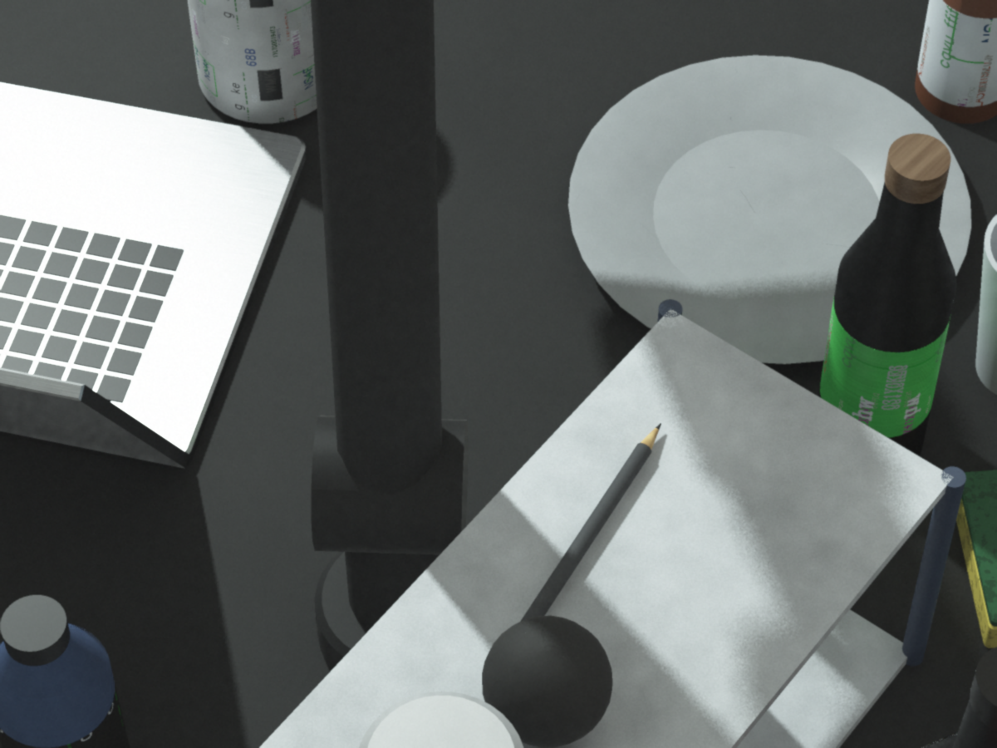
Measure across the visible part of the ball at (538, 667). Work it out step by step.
Physical size: about 5.6 cm
Edges: (505, 632), (594, 727)
Size in pixels = sqrt((594 - 505)^2 + (727 - 632)^2) = 130 px
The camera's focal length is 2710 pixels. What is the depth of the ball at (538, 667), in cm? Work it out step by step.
Distance = focal length * physical size / size in pixels = 2710 * 5.6 / 130 = 116.7 cm
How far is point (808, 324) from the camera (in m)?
1.517
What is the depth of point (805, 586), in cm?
123.4
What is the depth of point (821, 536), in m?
1.250
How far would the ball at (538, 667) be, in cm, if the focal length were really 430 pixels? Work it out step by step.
Distance = focal length * physical size / size in pixels = 430 * 5.6 / 130 = 18.5 cm
